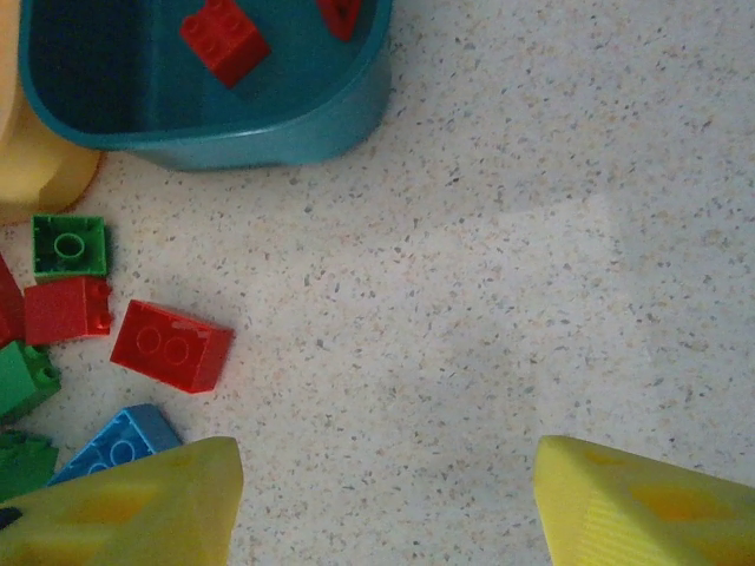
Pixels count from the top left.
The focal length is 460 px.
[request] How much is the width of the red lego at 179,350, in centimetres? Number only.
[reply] 3.2
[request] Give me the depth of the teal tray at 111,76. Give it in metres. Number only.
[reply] 0.237
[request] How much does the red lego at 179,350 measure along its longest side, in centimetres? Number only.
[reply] 5.1
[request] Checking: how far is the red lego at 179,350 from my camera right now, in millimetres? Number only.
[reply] 215
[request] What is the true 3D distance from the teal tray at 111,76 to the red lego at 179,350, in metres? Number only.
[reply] 0.148
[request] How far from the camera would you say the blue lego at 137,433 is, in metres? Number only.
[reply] 0.223
